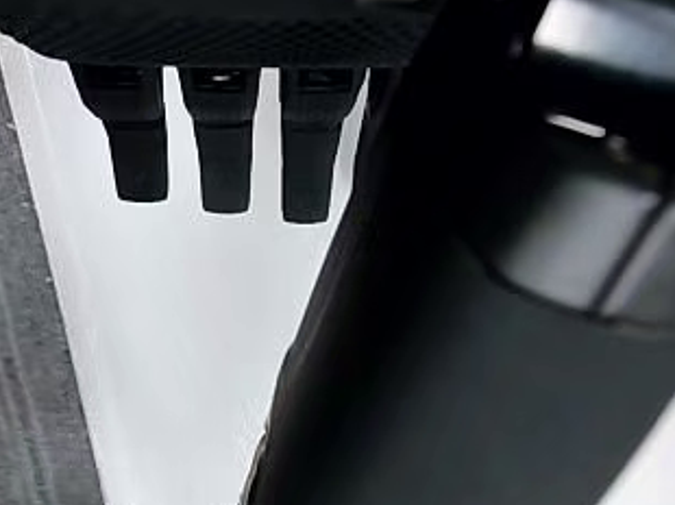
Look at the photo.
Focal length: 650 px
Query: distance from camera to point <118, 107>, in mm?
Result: Approx. 119mm.
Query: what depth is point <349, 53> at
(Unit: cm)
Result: Approx. 7.5cm.
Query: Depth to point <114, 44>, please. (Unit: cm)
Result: Approx. 7.0cm.
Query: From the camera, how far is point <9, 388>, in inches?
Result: Approx. 22.3in.
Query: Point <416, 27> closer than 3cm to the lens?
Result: Nope.
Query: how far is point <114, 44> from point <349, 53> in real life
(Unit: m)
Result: Approx. 0.026m.
